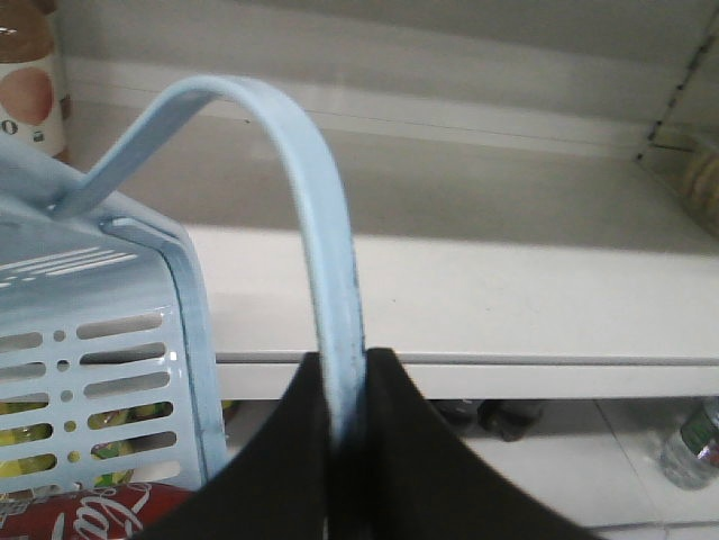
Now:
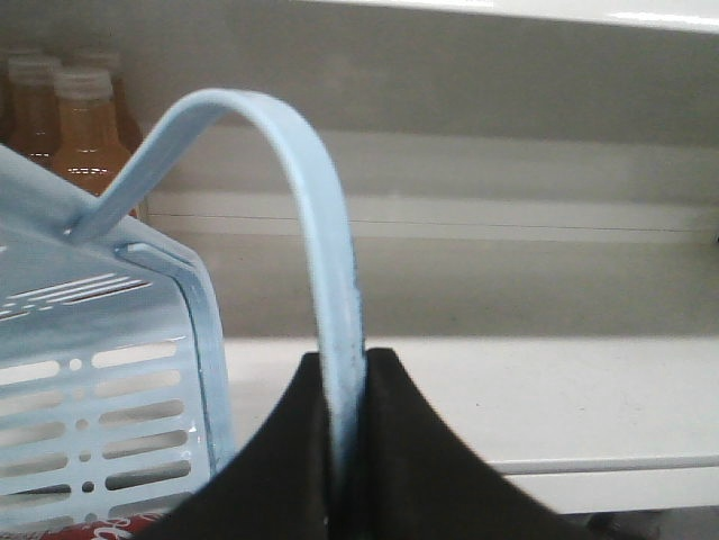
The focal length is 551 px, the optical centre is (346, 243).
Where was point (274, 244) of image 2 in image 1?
[206, 127]
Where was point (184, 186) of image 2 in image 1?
[107, 53]
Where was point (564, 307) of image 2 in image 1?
[487, 213]
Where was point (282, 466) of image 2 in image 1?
on the gripper
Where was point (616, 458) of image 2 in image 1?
[510, 353]
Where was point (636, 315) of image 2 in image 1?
[551, 224]
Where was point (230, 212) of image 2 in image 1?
[158, 87]
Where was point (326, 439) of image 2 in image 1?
on the gripper
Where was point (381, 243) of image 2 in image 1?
hidden
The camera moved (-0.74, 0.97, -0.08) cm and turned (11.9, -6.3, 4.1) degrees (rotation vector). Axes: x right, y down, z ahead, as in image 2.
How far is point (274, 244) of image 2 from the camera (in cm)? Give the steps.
Same point in image 1: (206, 127)
Lens distortion: small
With the camera's turn undone = (206, 127) rotated by (-11.9, 6.3, -4.1) degrees = (268, 252)
Disparity in y = 252 - 244 = 8 px, too small to triangulate
Depth ~ 61.7 cm
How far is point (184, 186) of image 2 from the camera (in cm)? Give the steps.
Same point in image 1: (107, 53)
Lens distortion: small
With the camera's turn undone = (107, 53) rotated by (-11.9, 6.3, -4.1) degrees = (177, 193)
Disparity in x = 177 - 184 = -7 px, too small to triangulate
Depth ~ 62.8 cm
